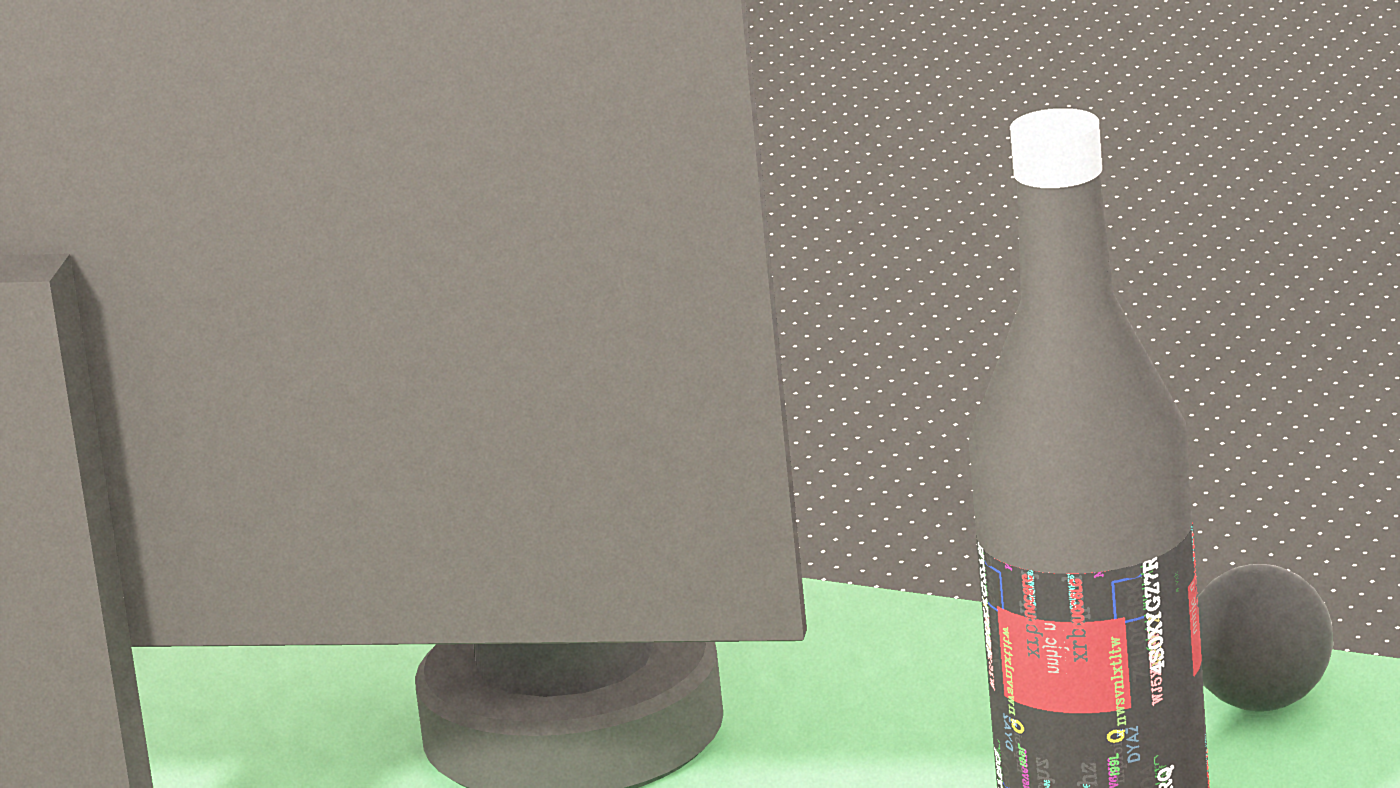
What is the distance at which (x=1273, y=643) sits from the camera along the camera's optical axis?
1.95m

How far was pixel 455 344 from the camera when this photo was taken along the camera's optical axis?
69.71 inches

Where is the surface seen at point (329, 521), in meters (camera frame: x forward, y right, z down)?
(1.808, -0.131, 0.045)

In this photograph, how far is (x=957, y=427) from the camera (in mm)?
4584

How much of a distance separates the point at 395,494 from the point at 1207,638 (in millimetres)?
347

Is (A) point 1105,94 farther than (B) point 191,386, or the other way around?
(A) point 1105,94

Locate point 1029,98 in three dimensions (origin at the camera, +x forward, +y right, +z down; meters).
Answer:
(5.332, 0.343, -0.307)

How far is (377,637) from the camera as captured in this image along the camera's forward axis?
1.82 meters

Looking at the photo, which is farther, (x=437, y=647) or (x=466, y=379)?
(x=437, y=647)

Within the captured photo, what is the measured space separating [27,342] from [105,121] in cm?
8.1

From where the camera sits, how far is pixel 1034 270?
5.742ft

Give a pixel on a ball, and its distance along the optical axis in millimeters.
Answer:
[1262,637], 1952 millimeters

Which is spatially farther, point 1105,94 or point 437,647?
point 1105,94

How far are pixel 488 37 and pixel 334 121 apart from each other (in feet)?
0.21

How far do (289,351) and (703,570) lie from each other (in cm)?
16.3

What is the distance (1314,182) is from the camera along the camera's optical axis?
5.04 m

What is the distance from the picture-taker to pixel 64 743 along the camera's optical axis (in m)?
1.83

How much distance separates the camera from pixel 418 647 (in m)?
2.11
